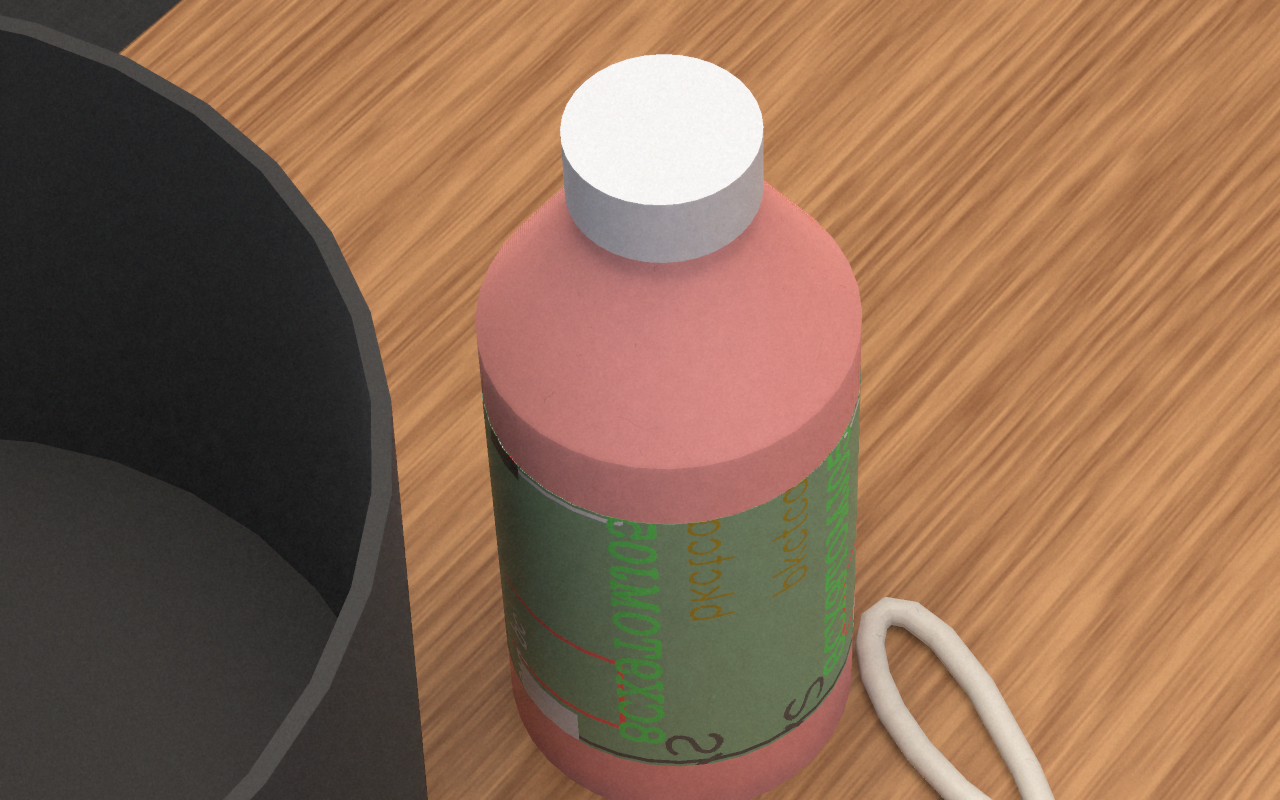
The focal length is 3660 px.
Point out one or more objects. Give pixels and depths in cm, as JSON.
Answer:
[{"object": "bottle", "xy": [673, 448], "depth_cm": 55.5}]

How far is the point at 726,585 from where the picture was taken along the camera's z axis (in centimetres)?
58.2

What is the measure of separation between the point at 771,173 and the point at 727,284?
0.178 meters

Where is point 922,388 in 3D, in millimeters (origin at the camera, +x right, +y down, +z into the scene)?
(53, -2, 689)

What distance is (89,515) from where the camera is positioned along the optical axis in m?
0.672

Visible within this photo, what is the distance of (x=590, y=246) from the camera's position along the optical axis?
54.9 cm

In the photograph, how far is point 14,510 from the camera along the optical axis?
673 millimetres

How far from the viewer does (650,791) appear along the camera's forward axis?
24.77 inches

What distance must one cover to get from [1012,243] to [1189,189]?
38 mm

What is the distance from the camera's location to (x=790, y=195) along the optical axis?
72.0cm

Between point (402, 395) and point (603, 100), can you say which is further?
point (402, 395)

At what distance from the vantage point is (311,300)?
1.906ft

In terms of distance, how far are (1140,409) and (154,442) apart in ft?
0.601

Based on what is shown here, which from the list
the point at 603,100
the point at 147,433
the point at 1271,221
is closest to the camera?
the point at 603,100

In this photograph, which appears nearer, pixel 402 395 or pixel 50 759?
pixel 50 759

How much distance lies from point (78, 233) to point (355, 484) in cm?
7.1

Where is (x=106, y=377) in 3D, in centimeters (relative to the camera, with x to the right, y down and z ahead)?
(-9.6, -0.4, 65.9)

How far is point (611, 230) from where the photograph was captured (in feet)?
1.767
